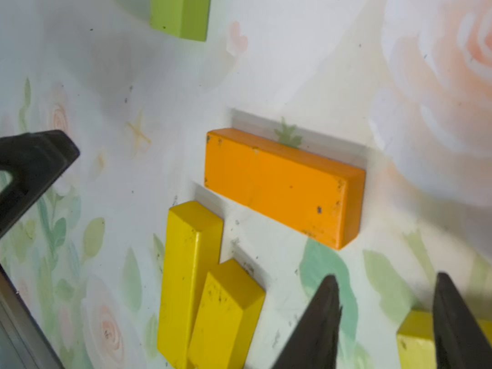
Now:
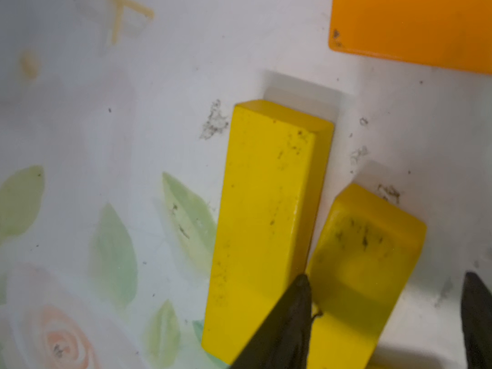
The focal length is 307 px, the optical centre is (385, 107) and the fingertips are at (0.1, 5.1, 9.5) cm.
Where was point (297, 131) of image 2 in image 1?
[191, 229]
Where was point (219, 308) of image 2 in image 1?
[163, 324]
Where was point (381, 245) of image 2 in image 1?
[226, 303]
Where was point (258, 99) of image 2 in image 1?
[191, 200]
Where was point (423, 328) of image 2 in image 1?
[266, 359]
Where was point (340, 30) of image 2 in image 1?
[207, 178]
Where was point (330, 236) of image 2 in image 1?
[203, 292]
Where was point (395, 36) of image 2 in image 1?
[228, 186]
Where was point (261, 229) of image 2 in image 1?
[179, 281]
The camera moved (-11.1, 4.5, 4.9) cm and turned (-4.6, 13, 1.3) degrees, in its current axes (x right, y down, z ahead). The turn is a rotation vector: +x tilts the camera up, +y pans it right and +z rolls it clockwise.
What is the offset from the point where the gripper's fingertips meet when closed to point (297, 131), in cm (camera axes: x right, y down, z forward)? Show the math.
Match in image 1: (191, 229)
Lens distortion: small
Corrected for the turn = (191, 229) rotated by (4.6, -13, -1.3) degrees = (87, 228)
Shift in x = 87 - 297 = -210 px
Pixels from centre = 87 - 385 = -298 px
Depth = (focal length × move right - pixels from centre × move ahead) / shift = (307 × (-11.1) - (-298) × 4.9) / (-210) = (-3407.7 - (-1460.2)) / (-210) = -1947.5 / (-210) = 9.3 cm
Right of the camera = (x - centre x) × depth / focal length = (297 - 385) × 9.3 / 307 = -2.7 cm
Down from the camera = (y - centre y) × depth / focal length = (131 - 107) × 9.3 / 307 = 0.7 cm
From the fingertips = (right, down, depth) - fingertips = (-2.7, 0.7, 9.3) - (0.1, 5.1, 9.5) = (-2.8, -4.4, -0.2) cm
Would the fingertips close on that exact spot? no
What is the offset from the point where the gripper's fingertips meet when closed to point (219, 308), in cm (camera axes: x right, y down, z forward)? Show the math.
Match in image 1: (163, 324)
Lens distortion: small
Corrected for the turn = (163, 324) rotated by (4.6, -13, -1.3) degrees = (59, 337)
Shift in x = 59 - 219 = -160 px
Pixels from centre = 59 - 385 = -326 px
Depth = (focal length × move right - pixels from centre × move ahead) / shift = (307 × (-11.1) - (-326) × 4.9) / (-160) = (-3407.7 - (-1597.4)) / (-160) = -1810.3 / (-160) = 11.3 cm
Right of the camera ≈ -6.1 cm
Down from the camera ≈ 6.9 cm
From the fingertips = (right, down, depth) - fingertips = (-6.1, 6.9, 11.3) - (0.1, 5.1, 9.5) = (-6.2, 1.8, 1.8) cm
Would the fingertips close on that exact spot? no
